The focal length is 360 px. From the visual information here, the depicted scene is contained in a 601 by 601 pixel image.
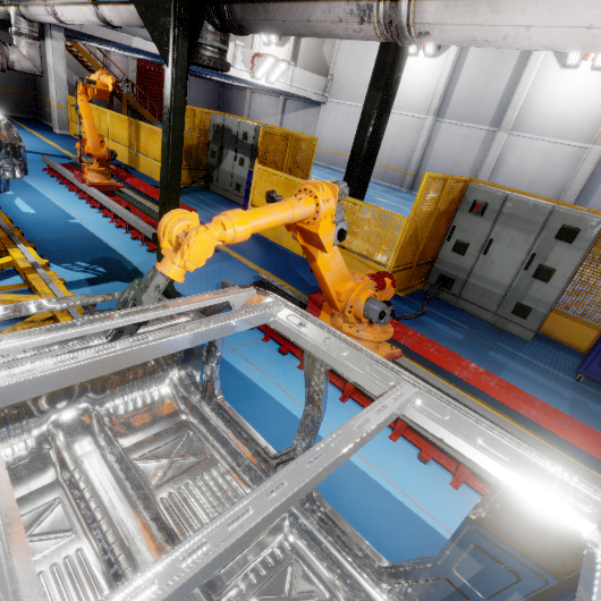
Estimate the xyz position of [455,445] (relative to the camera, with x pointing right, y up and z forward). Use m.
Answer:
(0.49, -0.46, 1.17)

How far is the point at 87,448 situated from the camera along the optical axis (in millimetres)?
2249

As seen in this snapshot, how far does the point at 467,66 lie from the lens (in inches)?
781

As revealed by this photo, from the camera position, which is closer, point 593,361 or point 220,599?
point 220,599

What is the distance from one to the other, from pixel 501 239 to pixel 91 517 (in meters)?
7.01

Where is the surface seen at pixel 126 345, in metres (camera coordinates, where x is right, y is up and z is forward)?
(-0.56, -0.15, 1.14)

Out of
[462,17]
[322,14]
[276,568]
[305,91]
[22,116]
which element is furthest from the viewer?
[305,91]

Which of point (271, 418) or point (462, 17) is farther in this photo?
point (271, 418)

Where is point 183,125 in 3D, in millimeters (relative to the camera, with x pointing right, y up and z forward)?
(-1383, 2036, 4249)

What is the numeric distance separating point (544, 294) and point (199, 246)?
254 inches

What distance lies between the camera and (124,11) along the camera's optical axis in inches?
191

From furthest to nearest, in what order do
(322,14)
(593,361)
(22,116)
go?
(22,116)
(593,361)
(322,14)

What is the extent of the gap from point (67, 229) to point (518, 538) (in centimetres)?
751

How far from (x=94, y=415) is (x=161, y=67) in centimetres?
3296

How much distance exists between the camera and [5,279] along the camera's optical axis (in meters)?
4.57

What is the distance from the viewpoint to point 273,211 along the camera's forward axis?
7.25ft

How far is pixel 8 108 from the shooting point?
16424 mm

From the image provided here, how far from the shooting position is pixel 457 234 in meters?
7.08

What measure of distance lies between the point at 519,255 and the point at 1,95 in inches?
849

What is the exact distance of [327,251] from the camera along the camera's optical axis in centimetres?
270

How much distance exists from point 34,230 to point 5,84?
15.7 metres

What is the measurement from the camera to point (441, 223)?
24.6 ft

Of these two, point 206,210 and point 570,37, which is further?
point 206,210
